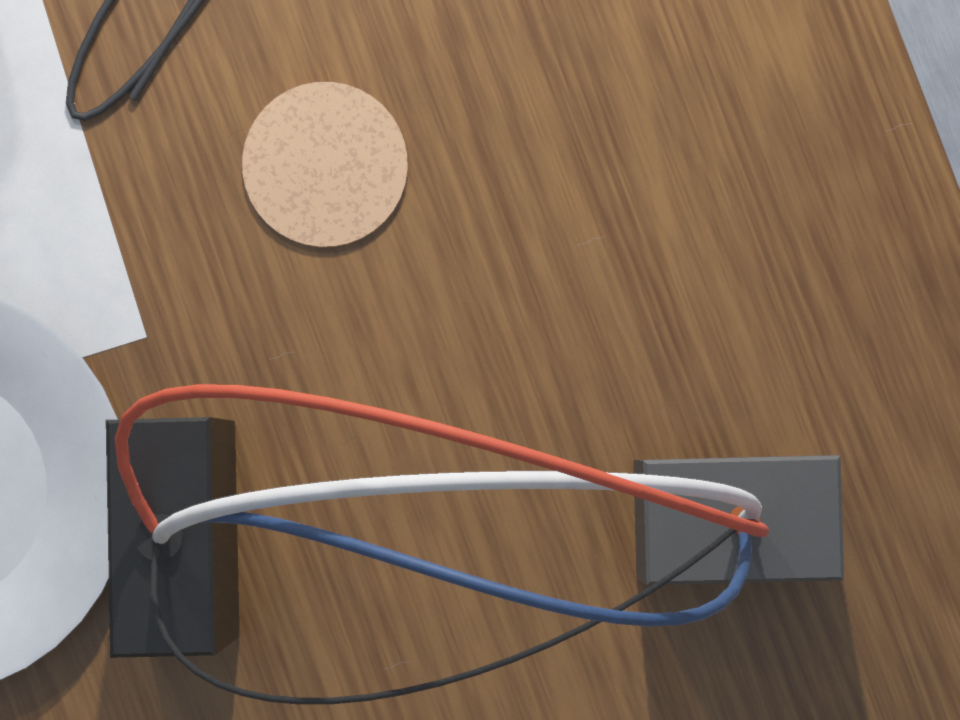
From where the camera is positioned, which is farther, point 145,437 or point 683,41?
point 683,41

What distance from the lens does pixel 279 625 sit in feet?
4.76

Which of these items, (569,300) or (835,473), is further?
(569,300)

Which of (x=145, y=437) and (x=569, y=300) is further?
(x=569, y=300)

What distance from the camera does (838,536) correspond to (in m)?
1.36

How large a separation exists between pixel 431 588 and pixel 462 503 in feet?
0.17

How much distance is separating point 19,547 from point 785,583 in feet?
1.41

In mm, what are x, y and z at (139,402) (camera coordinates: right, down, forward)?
(-163, 20, 1237)

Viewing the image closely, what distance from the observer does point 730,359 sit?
145.7cm

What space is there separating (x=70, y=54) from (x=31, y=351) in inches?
6.70

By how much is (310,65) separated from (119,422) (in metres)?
0.26

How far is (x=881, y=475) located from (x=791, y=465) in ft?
0.36

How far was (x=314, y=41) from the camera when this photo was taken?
1.46 m

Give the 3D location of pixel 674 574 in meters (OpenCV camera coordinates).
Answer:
(0.099, 0.109, 1.322)

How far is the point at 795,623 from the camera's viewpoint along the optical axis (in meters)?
1.45

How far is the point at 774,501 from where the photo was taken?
53.68 inches

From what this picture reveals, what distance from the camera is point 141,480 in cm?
131.4

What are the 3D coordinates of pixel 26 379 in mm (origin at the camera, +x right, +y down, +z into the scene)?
(-253, 11, 1446)

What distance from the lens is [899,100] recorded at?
1462 millimetres

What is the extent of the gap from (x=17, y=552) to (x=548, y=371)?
1.029 ft

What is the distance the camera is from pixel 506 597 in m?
1.16
